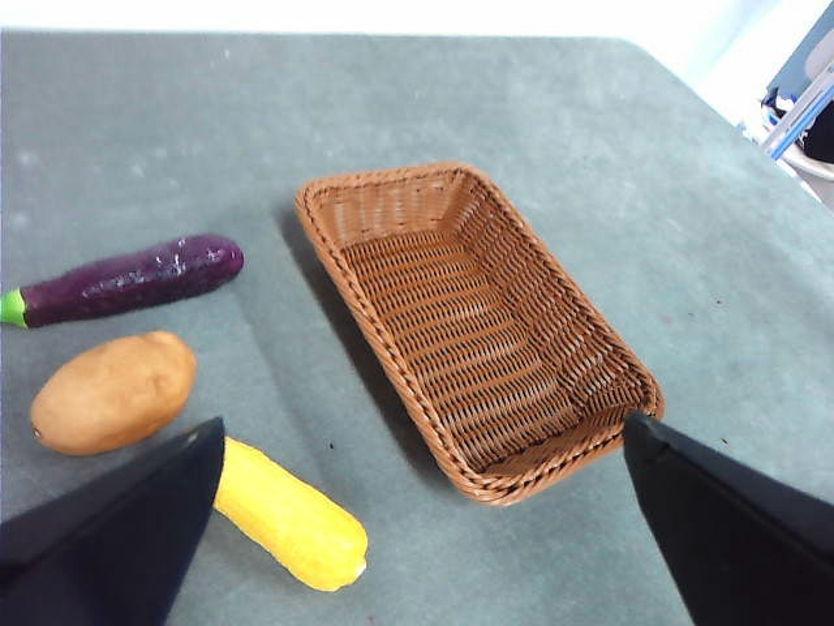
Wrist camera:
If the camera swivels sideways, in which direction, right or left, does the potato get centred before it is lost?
left
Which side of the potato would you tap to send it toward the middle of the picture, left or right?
left
